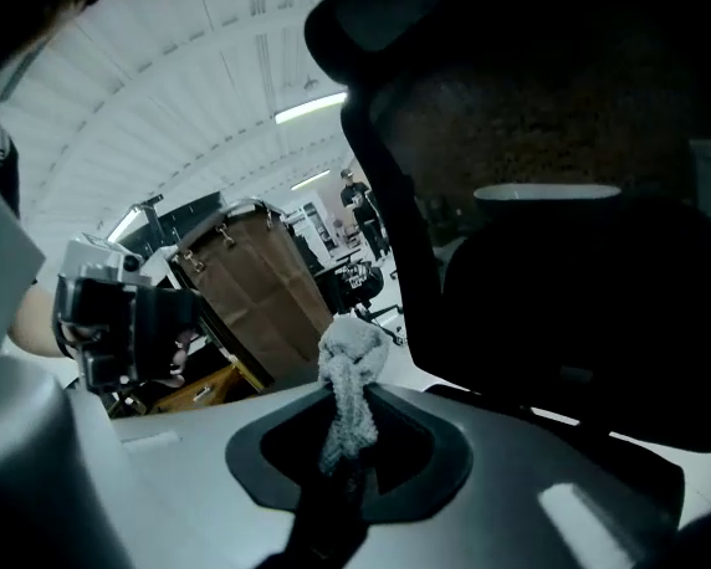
### depth of the crumpled grey cloth at <352, 386>
0.1 m

### quick check: pixel <214, 316> or pixel <308, 128> closer to cam?
1) pixel <214, 316> 2) pixel <308, 128>
1) pixel <214, 316>

### Could you figure out which of pixel <206, 174> and pixel <259, 178> is farther away?
1) pixel <206, 174> 2) pixel <259, 178>
2) pixel <259, 178>

### what is distance of pixel <201, 175> to the camera
1) 3.7 m 2) 1.5 m 3) 2.4 m 4) 1.0 m
3) 2.4 m

